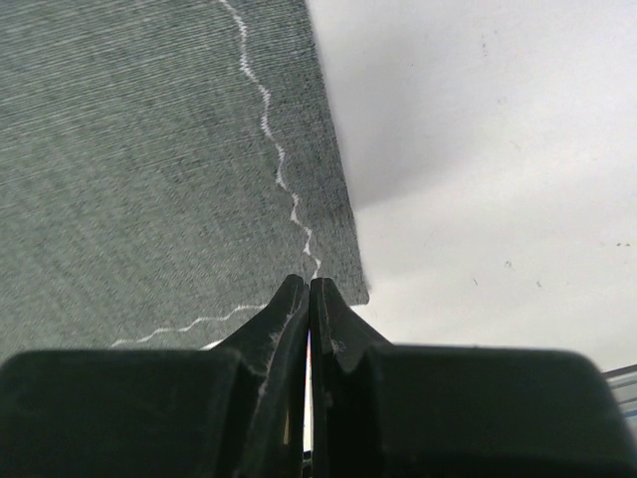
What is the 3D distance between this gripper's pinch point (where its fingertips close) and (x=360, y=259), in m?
0.051

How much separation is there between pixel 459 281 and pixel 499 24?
125 millimetres

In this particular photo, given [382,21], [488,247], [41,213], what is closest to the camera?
[382,21]

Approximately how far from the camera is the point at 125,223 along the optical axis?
16.4cm

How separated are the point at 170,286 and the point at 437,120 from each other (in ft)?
0.462

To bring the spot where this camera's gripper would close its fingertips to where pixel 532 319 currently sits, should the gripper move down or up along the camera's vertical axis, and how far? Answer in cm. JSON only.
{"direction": "down", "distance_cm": 3.3}

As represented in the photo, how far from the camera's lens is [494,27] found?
0.141 m

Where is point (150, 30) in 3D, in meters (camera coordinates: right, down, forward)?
(-0.054, -0.067, 0.126)

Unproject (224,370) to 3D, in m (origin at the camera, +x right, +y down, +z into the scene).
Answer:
(-0.008, 0.011, 0.033)

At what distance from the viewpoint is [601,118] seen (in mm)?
168

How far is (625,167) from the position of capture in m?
0.186

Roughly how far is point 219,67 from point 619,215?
0.210 m

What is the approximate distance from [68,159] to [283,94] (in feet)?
0.277

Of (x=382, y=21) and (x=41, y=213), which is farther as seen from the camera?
(x=41, y=213)

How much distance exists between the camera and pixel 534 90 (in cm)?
15.7

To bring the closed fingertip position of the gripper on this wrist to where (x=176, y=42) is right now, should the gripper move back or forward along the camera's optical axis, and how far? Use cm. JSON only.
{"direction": "back", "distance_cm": 2.1}

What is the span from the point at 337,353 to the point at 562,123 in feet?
0.508

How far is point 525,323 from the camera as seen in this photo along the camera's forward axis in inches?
9.53

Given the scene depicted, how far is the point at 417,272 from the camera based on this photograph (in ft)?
0.670

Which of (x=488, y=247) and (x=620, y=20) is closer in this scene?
(x=620, y=20)

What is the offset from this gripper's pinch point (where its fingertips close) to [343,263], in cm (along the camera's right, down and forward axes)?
(1.6, -0.5, 4.3)

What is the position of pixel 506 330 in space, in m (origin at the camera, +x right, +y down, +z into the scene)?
(0.119, 0.059, 0.244)

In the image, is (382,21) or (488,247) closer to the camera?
(382,21)

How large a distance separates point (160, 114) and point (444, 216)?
0.429ft

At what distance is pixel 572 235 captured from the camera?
206 millimetres

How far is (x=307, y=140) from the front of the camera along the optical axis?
15.4cm

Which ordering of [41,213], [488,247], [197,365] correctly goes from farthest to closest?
[488,247] → [41,213] → [197,365]
